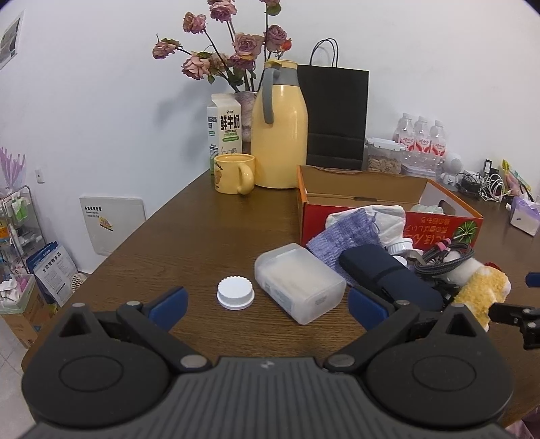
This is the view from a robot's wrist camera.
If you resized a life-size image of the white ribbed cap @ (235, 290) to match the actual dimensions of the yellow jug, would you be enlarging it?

yes

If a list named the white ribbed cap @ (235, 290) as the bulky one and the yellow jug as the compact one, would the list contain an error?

yes

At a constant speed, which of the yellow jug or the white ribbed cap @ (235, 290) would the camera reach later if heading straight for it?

the yellow jug

